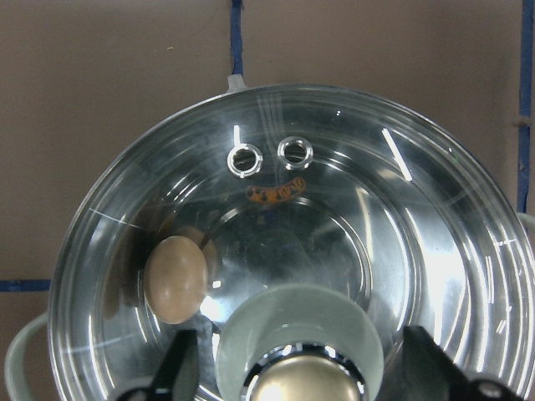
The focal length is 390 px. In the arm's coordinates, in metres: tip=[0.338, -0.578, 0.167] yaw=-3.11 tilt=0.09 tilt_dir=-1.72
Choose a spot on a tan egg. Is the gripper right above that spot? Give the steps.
Tan egg: pixel (175, 279)
Going straight down, the gripper lands at: (298, 343)
Gap right in the image ≈ -0.072 m
Gap up in the image ≈ 0.008 m
Image right, in the arm's axes = (cos(yaw), sin(yaw)) = (cos(-3.11), sin(-3.11)) = (-1.000, -0.032)
Image up, in the arm's axes = (-sin(yaw), cos(yaw)) = (0.032, -1.000)
Move = gap right × image right + gap up × image up = -0.072 × (-1.000, -0.032) + 0.008 × (0.032, -1.000) = (0.072, -0.006) m
Target = tip + move = (0.338, -0.578) + (0.072, -0.006) = (0.410, -0.584) m
Length of the move = √(0.072² + (-0.006)²) = 0.072 m
Lined up (within 0.02 m)? 0.072 ≥ 0.02, so no
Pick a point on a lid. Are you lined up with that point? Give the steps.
Lid: pixel (311, 190)
Going straight down, the gripper lands at: (298, 343)
Gap right in the image ≈ 0.019 m
Gap up in the image ≈ 0.064 m
Image right, in the arm's axes = (cos(yaw), sin(yaw)) = (cos(-3.11), sin(-3.11)) = (-1.000, -0.032)
Image up, in the arm's axes = (-sin(yaw), cos(yaw)) = (0.032, -1.000)
Move = gap right × image right + gap up × image up = 0.019 × (-1.000, -0.032) + 0.064 × (0.032, -1.000) = (-0.017, -0.065) m
Target = tip + move = (0.338, -0.578) + (-0.017, -0.065) = (0.321, -0.643) m
Length of the move = √((-0.017)² + (-0.065)²) = 0.067 m
Lined up (within 0.02 m)? 0.067 ≥ 0.02, so no
